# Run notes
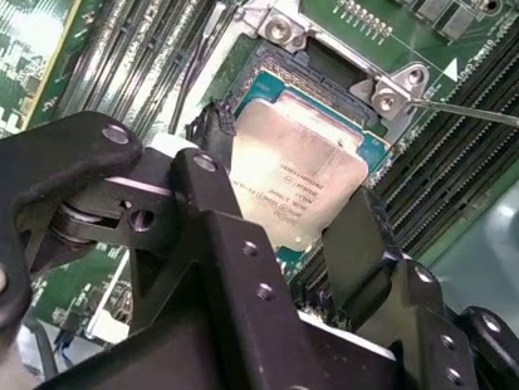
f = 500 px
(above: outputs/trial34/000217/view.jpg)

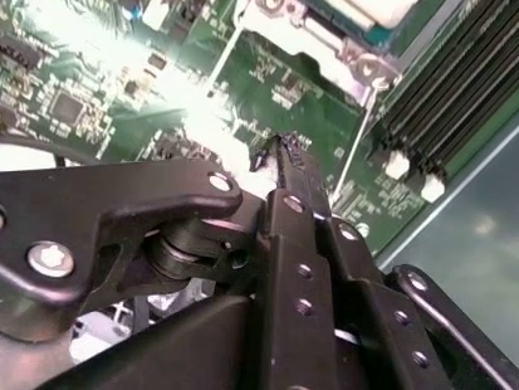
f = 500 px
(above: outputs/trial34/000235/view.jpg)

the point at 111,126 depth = 22.0 centimetres
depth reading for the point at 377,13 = 19.0 centimetres
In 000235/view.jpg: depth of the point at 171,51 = 20.4 centimetres
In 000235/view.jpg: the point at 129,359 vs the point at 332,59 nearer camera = The point at 129,359
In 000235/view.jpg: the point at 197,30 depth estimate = 20.1 centimetres
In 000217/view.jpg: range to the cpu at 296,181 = 15.0 centimetres
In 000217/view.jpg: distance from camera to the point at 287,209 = 15.4 centimetres
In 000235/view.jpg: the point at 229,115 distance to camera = 21.8 centimetres
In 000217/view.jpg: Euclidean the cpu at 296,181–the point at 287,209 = 1.0 centimetres
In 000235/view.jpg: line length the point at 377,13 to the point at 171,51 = 8.2 centimetres
